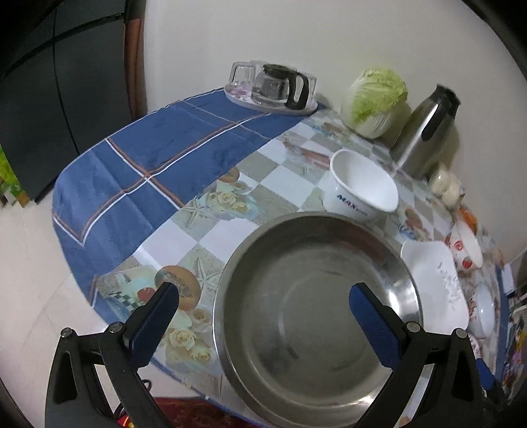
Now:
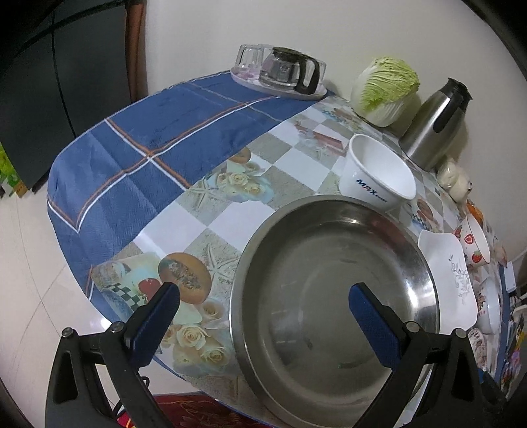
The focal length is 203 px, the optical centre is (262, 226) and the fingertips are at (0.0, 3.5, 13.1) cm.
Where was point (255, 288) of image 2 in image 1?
[238, 296]
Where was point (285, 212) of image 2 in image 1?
[267, 228]
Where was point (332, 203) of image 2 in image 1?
[313, 219]
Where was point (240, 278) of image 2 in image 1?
[223, 288]
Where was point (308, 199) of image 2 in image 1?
[289, 215]
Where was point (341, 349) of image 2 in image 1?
[322, 354]
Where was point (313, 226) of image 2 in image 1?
[294, 240]
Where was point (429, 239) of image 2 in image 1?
[415, 248]
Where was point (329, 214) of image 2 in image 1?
[310, 229]
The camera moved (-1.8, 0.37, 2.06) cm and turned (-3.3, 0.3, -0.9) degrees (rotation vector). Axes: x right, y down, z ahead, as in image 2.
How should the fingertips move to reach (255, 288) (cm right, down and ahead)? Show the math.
In image 1: (238, 296)
Lens distortion: small
With the camera's turn undone = (238, 296) rotated by (3.3, -0.3, 0.9) degrees = (236, 283)
Parallax in x = 236 − 255 = -19 px
Pixels from centre = 236 − 262 = -26 px
Depth = (focal length × move right − pixels from centre × move ahead) ÷ parallax = (203 × (-1.8) − (-26) × 2.06) ÷ (-19) = (-365.4 − (-53.56)) ÷ (-19) = -311.84 ÷ (-19) = 16.4 cm
Right of the camera ≈ -0.6 cm
Down from the camera ≈ 5.2 cm
From the fingertips = (right, down, depth) − fingertips = (-0.6, 5.2, 16.4) − (0.0, 3.5, 13.1) = (-0.6, 1.7, 3.3) cm
Between the fingers? no
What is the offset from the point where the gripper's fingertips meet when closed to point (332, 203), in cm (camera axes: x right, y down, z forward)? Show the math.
In image 1: (313, 219)
Lens distortion: too large to triangulate
Depth ≈ 20.3 cm
Right of the camera ≈ 7.4 cm
Down from the camera ≈ -2.4 cm
From the fingertips = (right, down, depth) − fingertips = (7.4, -2.4, 20.3) − (0.0, 3.5, 13.1) = (7.4, -5.9, 7.2) cm
Between the fingers? no
